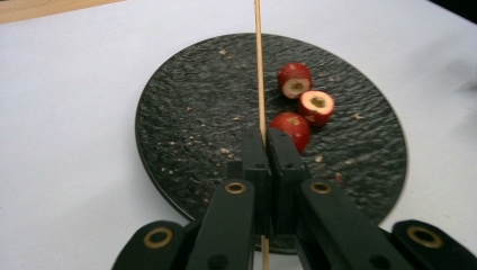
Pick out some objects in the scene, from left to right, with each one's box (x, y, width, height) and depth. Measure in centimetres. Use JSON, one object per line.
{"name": "black stone plate", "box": [135, 34, 272, 220], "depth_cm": 19.4}
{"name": "red fruit", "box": [269, 112, 41, 41], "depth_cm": 16.6}
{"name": "red fruit", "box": [278, 63, 34, 36], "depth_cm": 20.1}
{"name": "red fruit", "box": [298, 90, 36, 36], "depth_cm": 19.7}

